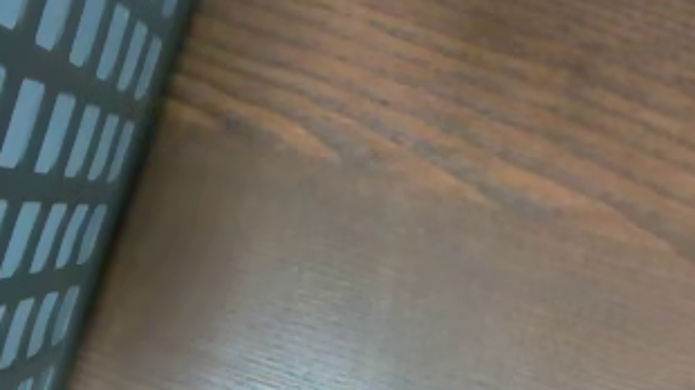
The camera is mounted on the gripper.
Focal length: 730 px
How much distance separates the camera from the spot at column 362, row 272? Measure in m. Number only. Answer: 0.348
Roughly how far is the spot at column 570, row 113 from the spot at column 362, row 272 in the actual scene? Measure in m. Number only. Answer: 0.123
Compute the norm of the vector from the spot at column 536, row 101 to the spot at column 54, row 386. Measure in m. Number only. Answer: 0.261
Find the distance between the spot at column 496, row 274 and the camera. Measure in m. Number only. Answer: 0.341
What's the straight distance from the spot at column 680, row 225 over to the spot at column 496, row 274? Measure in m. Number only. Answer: 0.088
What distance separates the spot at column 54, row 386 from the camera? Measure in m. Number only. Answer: 0.334
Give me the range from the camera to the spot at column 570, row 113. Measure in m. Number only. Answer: 0.342
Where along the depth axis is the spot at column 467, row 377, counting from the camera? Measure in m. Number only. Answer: 0.339
